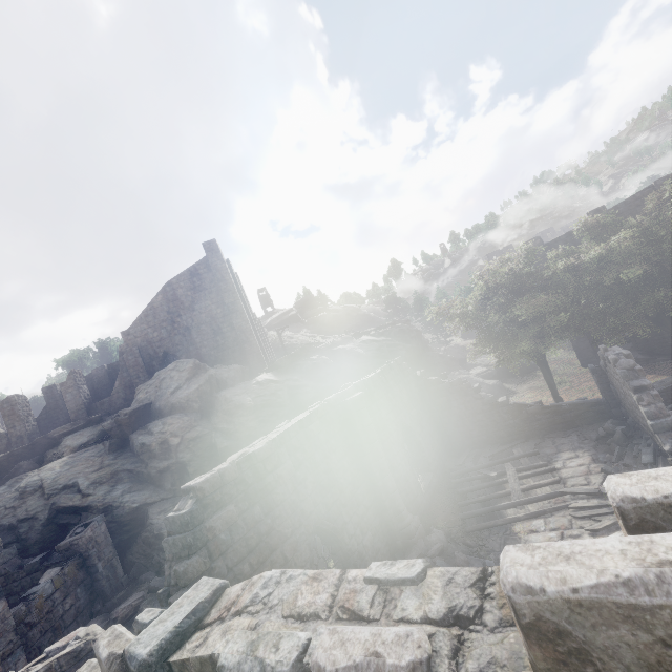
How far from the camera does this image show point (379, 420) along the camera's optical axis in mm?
15117

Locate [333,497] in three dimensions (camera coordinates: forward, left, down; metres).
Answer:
(10.59, 0.08, 5.08)

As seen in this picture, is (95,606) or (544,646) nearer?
(544,646)

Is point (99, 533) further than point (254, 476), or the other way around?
point (99, 533)

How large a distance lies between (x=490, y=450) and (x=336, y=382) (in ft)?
39.3

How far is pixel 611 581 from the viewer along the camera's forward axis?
107cm

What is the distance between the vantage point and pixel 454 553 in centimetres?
1173

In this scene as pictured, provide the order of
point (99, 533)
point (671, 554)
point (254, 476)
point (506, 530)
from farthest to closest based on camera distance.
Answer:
point (99, 533) → point (506, 530) → point (254, 476) → point (671, 554)

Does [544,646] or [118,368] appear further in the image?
[118,368]

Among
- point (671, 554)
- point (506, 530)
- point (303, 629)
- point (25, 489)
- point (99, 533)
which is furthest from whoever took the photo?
point (25, 489)

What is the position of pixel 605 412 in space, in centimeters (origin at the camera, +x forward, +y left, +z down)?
(1716, -1375, 389)

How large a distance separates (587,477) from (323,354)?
64.5 ft

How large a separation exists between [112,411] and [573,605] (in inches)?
1326

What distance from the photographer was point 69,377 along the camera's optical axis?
90.9ft

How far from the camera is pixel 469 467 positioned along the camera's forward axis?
1636 centimetres

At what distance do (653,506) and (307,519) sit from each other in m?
9.29

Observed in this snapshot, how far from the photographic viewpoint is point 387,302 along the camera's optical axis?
260ft

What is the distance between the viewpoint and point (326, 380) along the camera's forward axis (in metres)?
26.0

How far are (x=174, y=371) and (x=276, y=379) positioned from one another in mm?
7483

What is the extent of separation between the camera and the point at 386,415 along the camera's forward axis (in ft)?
52.2

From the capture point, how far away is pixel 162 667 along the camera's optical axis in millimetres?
2551

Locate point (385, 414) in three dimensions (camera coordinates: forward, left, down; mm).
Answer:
(15852, -2353, 3690)

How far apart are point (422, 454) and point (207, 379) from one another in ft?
49.0
